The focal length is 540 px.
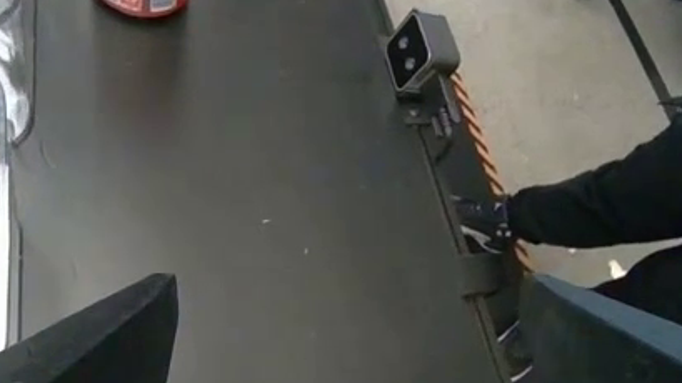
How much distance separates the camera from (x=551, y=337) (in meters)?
0.10

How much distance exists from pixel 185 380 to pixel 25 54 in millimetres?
213

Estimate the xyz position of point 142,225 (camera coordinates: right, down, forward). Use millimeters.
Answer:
(-110, 19, 293)

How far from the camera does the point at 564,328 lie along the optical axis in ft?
0.30

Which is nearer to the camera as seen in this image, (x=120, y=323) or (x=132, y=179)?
(x=120, y=323)

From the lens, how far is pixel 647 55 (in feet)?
6.35

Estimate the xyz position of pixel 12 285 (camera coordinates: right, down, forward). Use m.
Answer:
(-0.164, 0.047, 0.258)

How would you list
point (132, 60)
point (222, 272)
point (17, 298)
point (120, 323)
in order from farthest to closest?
point (132, 60) → point (222, 272) → point (17, 298) → point (120, 323)

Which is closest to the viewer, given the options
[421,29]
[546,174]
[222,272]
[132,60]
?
[222,272]

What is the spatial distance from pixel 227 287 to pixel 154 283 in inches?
8.05

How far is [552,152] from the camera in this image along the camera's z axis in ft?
5.14

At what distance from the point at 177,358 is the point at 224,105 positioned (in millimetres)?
159

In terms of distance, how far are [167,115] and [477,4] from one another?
159.4 cm

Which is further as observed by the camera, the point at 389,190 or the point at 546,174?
the point at 546,174

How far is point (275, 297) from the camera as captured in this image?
302 mm

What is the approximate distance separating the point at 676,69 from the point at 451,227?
199.3cm

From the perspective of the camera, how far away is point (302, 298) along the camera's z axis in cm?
30.8

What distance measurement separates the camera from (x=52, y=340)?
0.236 ft

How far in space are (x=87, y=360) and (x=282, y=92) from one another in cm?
30.9

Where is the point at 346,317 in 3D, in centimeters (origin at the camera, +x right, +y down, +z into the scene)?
(0.2, 7.3, 31.2)

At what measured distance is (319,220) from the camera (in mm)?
333

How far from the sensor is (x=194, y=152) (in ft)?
1.06
